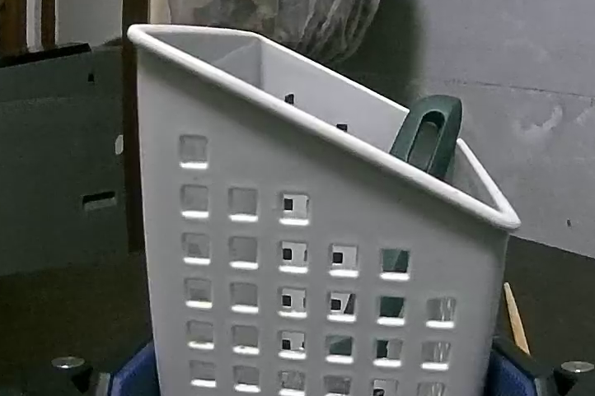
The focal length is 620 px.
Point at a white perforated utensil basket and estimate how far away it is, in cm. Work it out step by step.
Pixel: (324, 285)
Opposite edges: (148, 273), (503, 262)
Apparent size = √((503 − 148)² + (273 − 262)²) = 355 px
Physical size ≈ 6.2 cm
Distance from the camera = focal length × physical size / apparent size = 620 × 6.2 / 355 = 10.8 cm
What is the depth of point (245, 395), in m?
0.11
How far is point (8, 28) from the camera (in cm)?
160.0
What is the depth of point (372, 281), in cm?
10.2
